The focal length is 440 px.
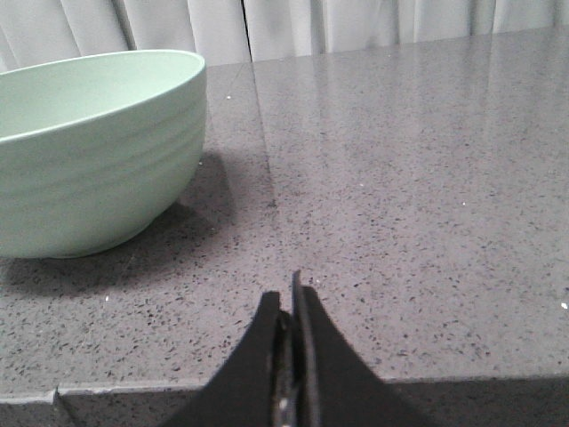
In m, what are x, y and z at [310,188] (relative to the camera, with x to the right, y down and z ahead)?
(0.021, -0.011, 0.325)

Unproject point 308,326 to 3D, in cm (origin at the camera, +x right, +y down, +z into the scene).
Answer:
(0.5, 2.6, 9.2)

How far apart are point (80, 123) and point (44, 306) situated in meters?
0.11

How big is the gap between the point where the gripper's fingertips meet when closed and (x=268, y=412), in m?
0.05

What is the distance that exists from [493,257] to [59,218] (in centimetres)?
22.4

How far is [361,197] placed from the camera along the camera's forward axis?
0.30 m

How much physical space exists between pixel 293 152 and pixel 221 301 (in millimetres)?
190

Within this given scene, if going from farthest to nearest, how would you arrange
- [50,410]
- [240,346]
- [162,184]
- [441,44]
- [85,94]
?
[441,44] > [85,94] > [162,184] > [50,410] > [240,346]

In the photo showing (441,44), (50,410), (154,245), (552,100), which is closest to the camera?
(50,410)

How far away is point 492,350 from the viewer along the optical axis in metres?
0.18

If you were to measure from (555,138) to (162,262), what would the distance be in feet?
1.02

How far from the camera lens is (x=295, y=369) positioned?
0.10m

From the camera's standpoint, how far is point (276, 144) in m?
0.41

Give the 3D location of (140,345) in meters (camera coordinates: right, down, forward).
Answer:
(-0.067, 0.067, 0.208)

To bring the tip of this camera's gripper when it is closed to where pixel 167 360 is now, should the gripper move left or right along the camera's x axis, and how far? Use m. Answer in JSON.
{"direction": "left", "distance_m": 0.054}

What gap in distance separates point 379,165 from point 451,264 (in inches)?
4.99

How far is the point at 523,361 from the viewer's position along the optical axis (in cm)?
17.6

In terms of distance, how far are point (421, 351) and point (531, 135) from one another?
9.92 inches

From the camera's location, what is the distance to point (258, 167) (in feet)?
1.21

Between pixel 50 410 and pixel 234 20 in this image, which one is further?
pixel 234 20

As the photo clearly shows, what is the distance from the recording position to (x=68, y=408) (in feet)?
0.63

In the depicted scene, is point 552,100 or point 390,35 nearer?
point 552,100

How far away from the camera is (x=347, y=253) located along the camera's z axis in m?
0.25

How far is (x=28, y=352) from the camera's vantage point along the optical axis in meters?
0.21

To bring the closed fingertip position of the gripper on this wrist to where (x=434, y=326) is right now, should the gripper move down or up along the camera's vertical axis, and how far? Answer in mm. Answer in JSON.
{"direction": "down", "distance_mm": 23}

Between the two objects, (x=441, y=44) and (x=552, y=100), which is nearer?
(x=552, y=100)

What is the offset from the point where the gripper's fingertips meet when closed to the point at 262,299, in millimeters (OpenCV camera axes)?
(-8, -9, -10)
